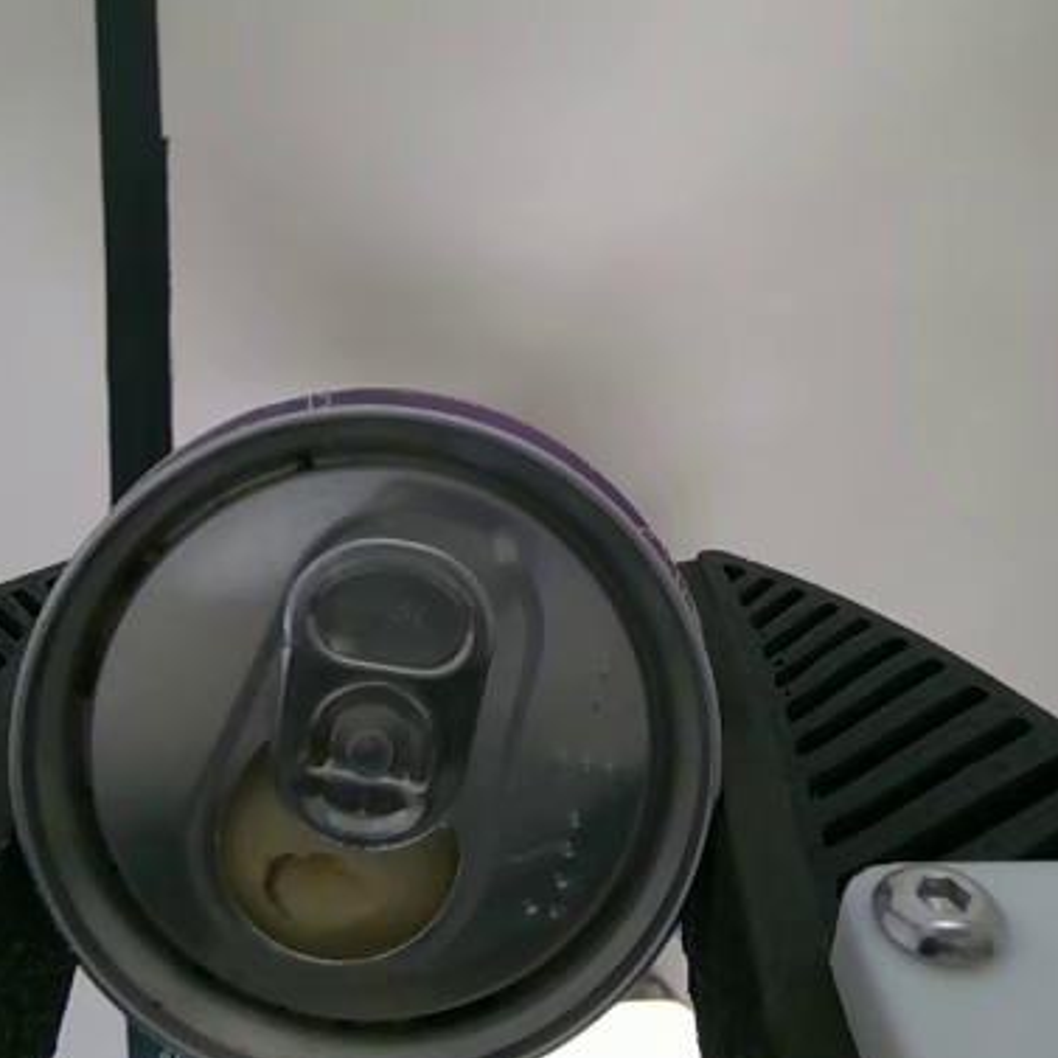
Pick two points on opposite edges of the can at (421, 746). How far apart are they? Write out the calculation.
True span ≈ 5.3 cm
Edges: (12, 746), (717, 746)
Span in pixels = 717 - 12 = 705 px
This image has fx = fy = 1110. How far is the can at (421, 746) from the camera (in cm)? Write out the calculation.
Distance from the camera = focal length * true span / span in pixels = 1110 * 5.3 / 705 = 8.3 cm
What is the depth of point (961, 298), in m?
0.369
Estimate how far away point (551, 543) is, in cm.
8.6
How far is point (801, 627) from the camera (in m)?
0.102
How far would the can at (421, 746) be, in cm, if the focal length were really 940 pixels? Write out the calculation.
Distance from the camera = focal length * true span / span in pixels = 940 * 5.3 / 705 = 7.1 cm
